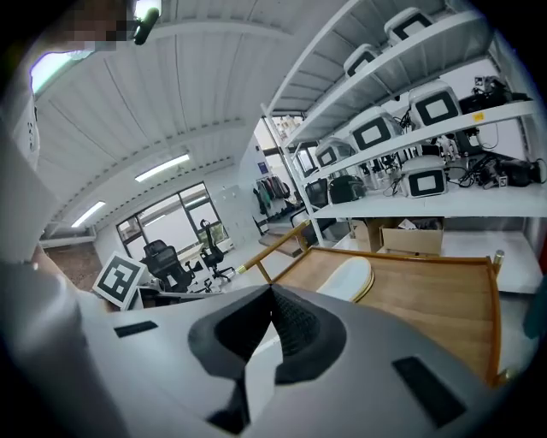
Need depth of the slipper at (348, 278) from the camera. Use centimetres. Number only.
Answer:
29
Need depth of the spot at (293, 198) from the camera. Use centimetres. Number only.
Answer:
528
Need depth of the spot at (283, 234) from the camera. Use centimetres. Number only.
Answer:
285
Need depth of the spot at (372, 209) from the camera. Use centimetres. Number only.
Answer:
80
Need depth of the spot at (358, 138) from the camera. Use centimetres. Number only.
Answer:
67
